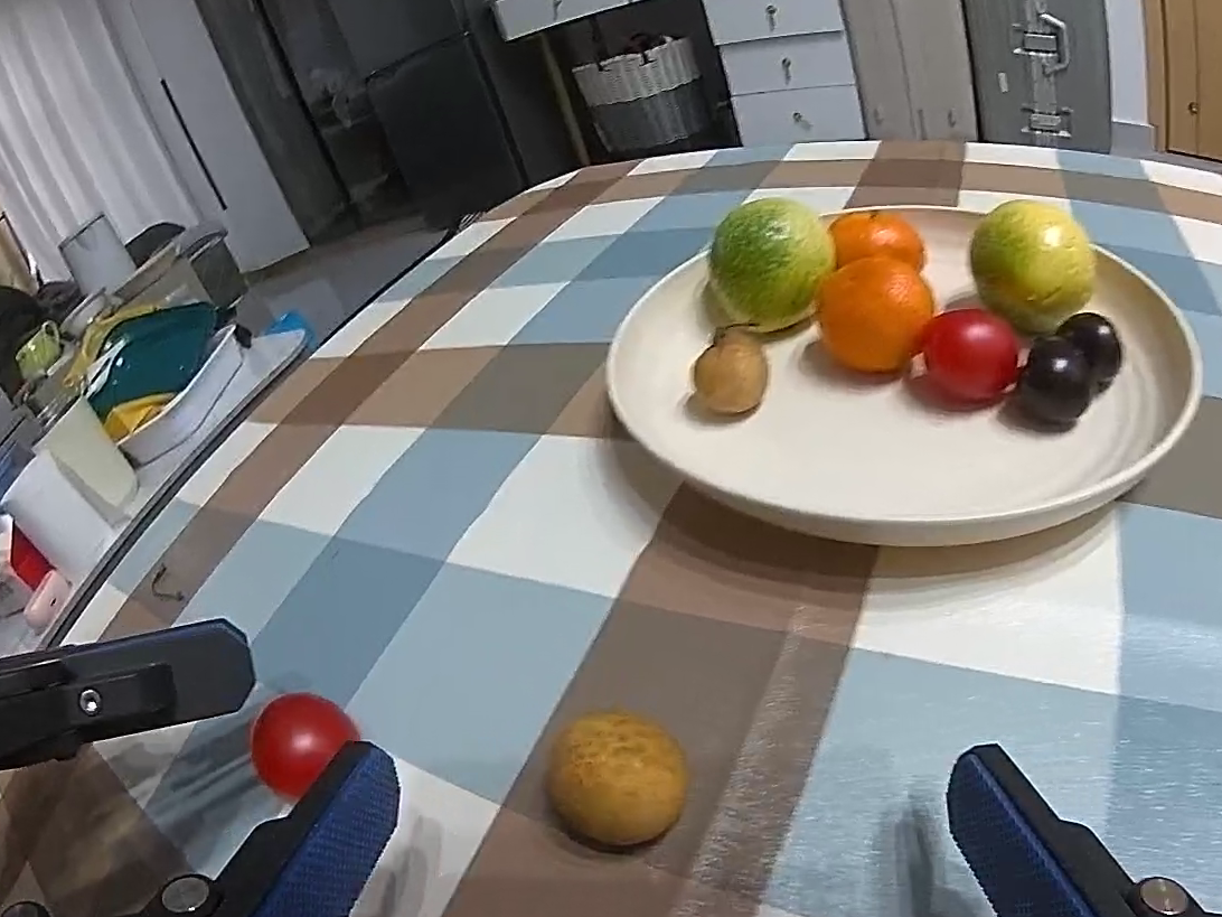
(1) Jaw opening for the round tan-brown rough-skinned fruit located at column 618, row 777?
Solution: 0.030 meters
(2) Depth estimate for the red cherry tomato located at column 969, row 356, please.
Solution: 0.193 meters
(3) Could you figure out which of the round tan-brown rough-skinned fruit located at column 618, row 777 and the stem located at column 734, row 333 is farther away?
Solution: The stem
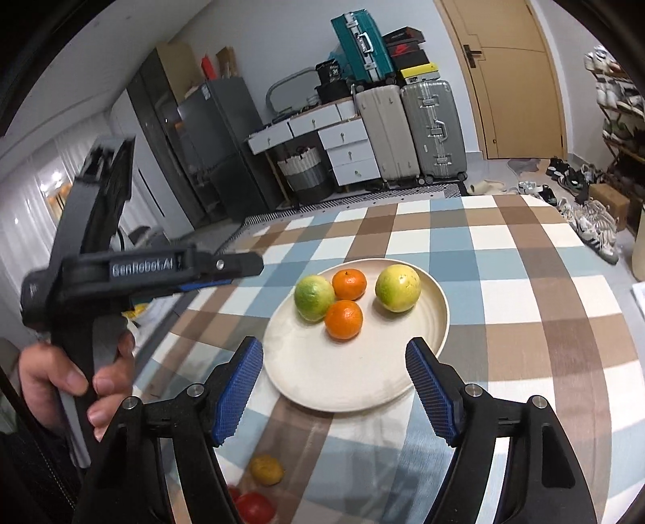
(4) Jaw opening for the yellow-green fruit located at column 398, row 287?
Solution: 0.049 meters
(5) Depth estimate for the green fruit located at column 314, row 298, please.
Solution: 0.283 meters
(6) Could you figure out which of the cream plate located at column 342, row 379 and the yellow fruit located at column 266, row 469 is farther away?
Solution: The cream plate
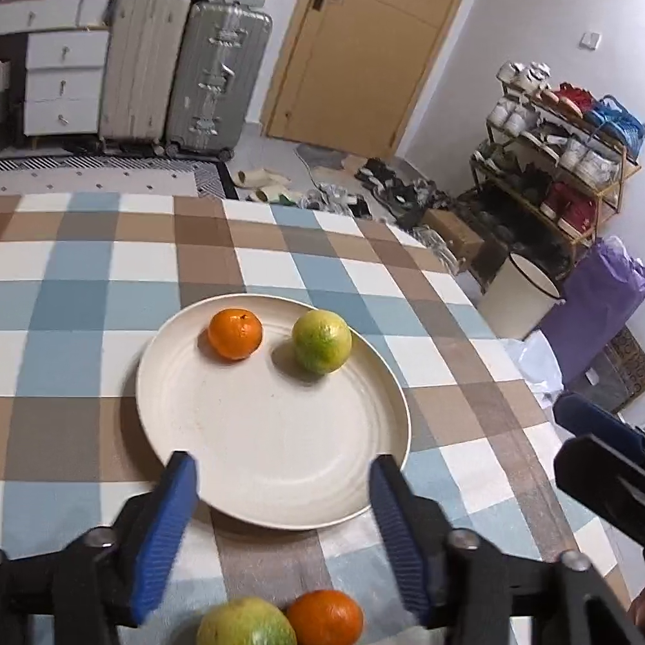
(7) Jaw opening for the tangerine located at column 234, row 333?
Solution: 0.049 meters
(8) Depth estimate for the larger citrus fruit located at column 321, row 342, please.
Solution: 0.340 meters
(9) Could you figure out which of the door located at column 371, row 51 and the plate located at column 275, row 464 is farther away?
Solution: The door
